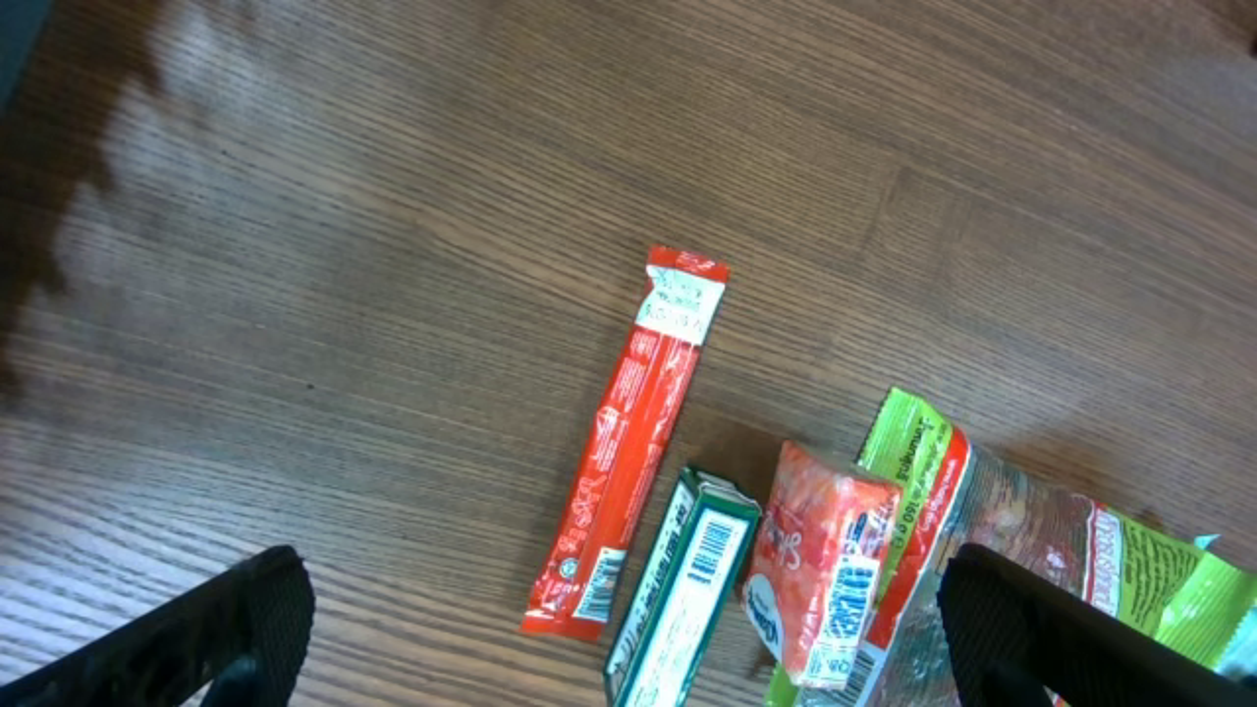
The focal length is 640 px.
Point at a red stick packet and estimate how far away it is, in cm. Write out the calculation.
Location: (635, 419)
Edge pixels: (560, 633), (692, 255)
Size in pixels = √((692 - 560)² + (633 - 255)²) = 400 px
Real size ≈ 15.4 cm
Depth = focal length × real size / size in pixels = 640 × 15.4 / 400 = 24.6 cm
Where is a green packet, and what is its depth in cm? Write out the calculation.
Location: (704, 537)
Edge pixels: (640, 581), (718, 612)
Size in pixels = √((718 - 640)² + (612 - 581)²) = 84 px
Real size ≈ 3.2 cm
Depth = focal length × real size / size in pixels = 640 × 3.2 / 84 = 24.4 cm
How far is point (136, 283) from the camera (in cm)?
21.1
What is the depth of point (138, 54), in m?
0.203
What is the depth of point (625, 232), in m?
0.238
